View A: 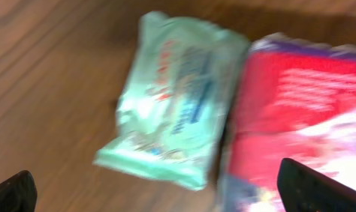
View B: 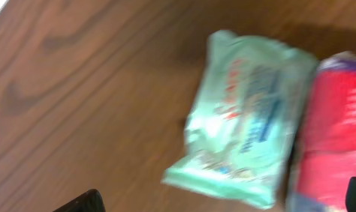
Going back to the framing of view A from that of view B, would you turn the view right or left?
right
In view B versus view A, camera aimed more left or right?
left
